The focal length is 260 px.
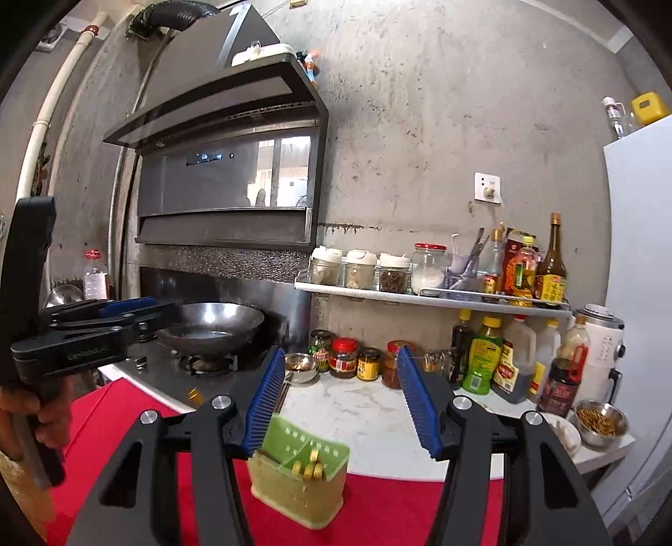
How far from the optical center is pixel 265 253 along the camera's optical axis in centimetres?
84.2

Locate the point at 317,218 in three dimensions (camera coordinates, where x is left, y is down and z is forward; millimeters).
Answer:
(66, -213, 783)

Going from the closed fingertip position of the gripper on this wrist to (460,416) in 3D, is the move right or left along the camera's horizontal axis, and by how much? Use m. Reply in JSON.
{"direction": "right", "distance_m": 0.038}

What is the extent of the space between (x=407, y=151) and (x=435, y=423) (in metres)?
0.790

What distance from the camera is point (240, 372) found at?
70.2cm

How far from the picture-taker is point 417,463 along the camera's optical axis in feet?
1.335

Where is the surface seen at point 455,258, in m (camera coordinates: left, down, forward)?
(-0.302, -0.074, 0.625)

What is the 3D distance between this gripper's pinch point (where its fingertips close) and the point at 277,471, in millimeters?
251

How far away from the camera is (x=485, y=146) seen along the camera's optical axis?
0.628 m

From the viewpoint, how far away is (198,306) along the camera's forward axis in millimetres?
832

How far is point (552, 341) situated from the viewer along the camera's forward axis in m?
0.563

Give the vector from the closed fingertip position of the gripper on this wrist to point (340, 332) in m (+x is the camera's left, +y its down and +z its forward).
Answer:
(-0.003, 0.107, 0.691)

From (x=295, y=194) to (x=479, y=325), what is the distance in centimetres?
67.7

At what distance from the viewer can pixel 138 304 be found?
18.5cm

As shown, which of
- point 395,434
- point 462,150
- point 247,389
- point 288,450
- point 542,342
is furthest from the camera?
point 462,150

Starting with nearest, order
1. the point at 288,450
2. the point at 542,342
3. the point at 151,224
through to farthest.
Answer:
the point at 288,450 < the point at 542,342 < the point at 151,224

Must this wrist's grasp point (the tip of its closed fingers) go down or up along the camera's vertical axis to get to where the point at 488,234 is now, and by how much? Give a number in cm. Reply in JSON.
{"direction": "up", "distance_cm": 17.8}

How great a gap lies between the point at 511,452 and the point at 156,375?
2.655 feet

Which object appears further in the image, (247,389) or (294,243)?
(294,243)

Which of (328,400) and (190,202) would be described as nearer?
(328,400)

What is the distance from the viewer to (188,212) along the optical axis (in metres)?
0.837

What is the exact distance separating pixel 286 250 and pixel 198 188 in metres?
0.430

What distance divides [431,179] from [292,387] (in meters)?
0.726

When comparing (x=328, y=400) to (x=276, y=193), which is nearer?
(x=328, y=400)

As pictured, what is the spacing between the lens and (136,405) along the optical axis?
433 mm

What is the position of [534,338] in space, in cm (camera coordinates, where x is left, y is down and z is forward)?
(-55.9, 14.8, 57.3)

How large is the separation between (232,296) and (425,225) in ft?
2.300
